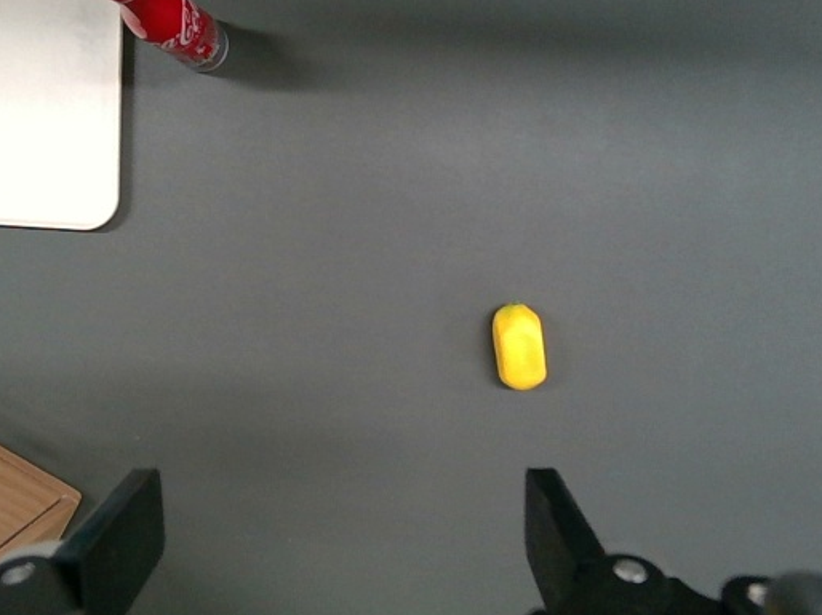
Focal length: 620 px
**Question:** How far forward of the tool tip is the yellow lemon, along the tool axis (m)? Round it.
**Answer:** Approximately 0.40 metres

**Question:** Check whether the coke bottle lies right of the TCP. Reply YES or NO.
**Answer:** NO

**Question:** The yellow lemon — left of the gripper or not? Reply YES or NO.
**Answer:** NO

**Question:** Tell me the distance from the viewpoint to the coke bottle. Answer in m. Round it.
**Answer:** Approximately 0.47 metres

